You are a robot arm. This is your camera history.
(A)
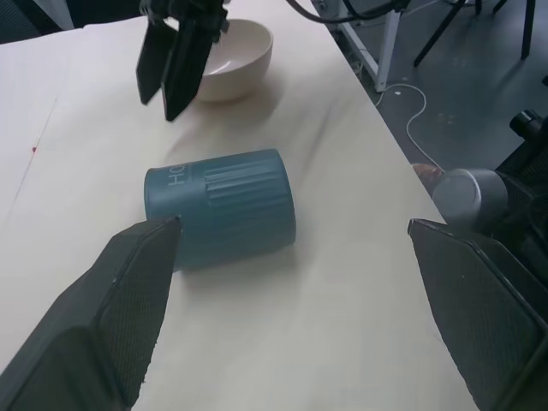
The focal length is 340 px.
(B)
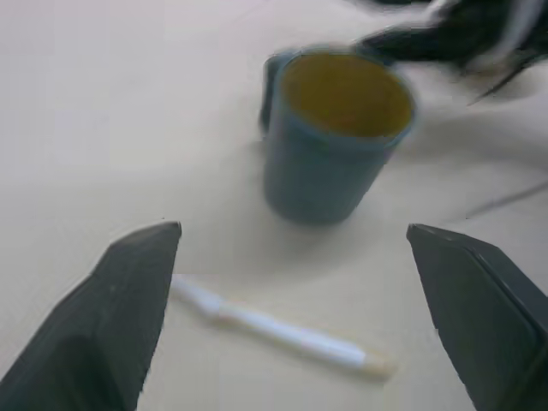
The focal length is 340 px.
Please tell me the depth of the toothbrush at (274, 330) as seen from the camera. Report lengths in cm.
17.3
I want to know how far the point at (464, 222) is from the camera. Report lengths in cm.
22.4
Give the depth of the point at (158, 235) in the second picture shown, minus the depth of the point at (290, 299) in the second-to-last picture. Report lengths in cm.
-14.2
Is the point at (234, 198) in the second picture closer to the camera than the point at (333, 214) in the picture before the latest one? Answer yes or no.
Yes
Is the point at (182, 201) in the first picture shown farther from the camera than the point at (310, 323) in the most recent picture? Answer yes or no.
Yes
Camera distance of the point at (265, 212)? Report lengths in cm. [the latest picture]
21.5
